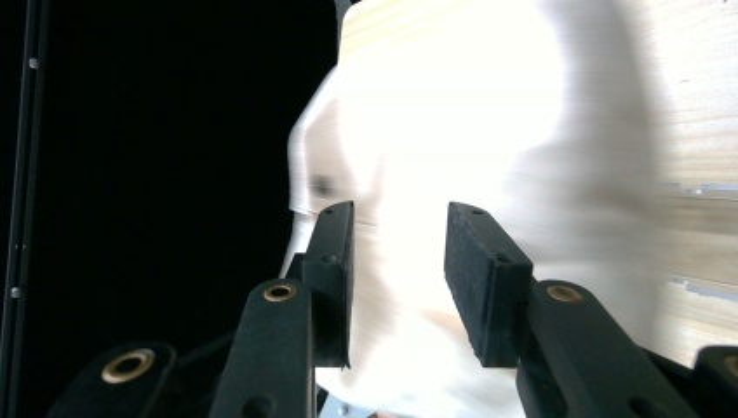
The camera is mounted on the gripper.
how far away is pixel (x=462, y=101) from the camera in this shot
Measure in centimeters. approximately 44.7 centimeters
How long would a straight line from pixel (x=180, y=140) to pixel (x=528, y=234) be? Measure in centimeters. approximately 85.4 centimeters
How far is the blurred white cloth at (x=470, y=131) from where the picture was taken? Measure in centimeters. approximately 43.6 centimeters
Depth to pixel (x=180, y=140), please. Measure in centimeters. approximately 92.8 centimeters
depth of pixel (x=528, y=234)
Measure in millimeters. approximately 377 millimeters
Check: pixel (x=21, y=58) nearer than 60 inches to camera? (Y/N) Y
